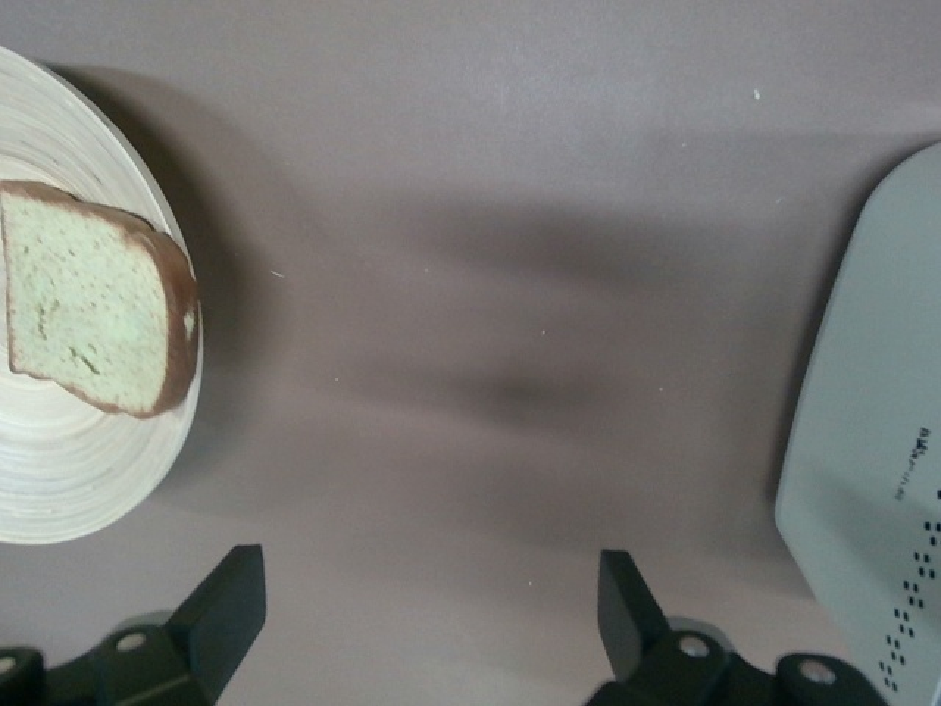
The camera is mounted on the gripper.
**Is the plate at pixel x=75, y=471 at a distance of less than 60 centimeters from the tips of the gripper fingers? (yes/no)**
Yes.

